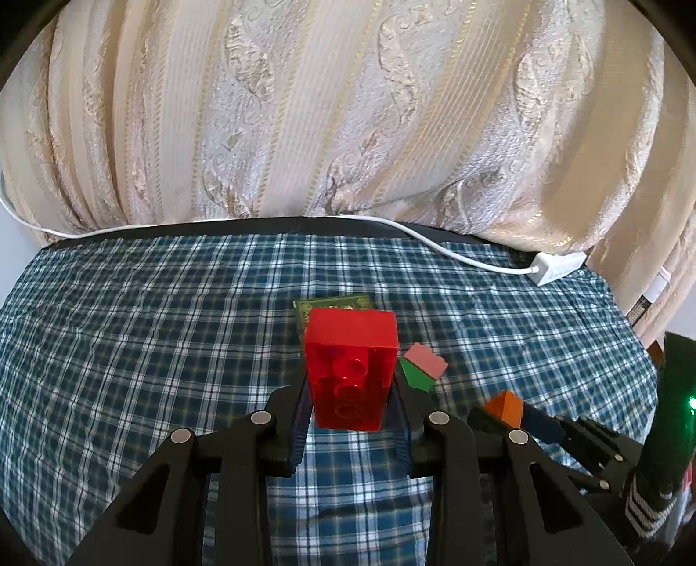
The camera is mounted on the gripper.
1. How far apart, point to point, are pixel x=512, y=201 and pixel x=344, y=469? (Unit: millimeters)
370
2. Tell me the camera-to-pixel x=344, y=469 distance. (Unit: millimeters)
153
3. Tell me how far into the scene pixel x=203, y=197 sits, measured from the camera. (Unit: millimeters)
332
